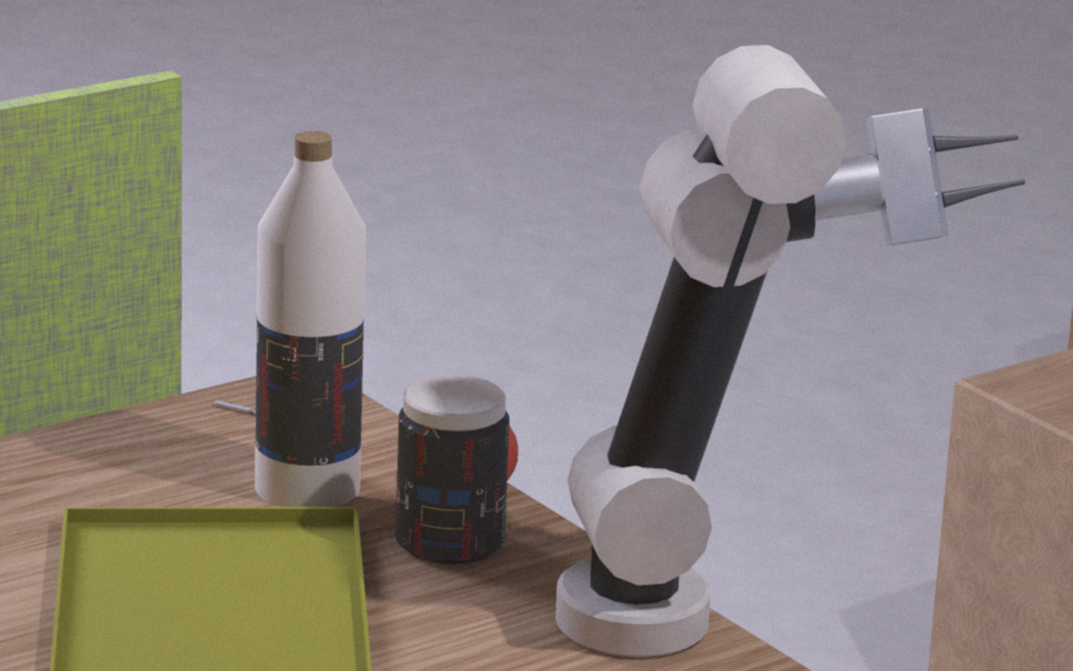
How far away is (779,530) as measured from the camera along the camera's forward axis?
450.0cm

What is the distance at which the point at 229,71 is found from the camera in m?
6.104

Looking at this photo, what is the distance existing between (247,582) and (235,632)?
8.6cm

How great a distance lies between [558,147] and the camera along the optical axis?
581.3 centimetres

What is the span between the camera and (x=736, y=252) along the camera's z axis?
261.6 centimetres

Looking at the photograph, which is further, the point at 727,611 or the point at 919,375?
the point at 919,375

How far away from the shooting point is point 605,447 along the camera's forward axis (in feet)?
8.926

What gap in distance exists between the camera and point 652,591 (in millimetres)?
2713

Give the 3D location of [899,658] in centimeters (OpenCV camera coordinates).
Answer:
(42.9, 38.3, 418.8)

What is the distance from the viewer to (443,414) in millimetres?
2793

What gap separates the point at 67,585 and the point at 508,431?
14.56 inches

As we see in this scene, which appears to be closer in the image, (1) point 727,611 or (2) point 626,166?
(1) point 727,611

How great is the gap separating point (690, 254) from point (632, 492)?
189mm

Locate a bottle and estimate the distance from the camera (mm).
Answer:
[309, 335], 2867 mm

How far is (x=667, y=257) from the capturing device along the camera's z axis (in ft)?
17.623

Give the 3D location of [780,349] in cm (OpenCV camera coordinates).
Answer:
(34.8, 2.0, 505.3)

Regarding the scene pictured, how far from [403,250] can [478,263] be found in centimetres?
12.2
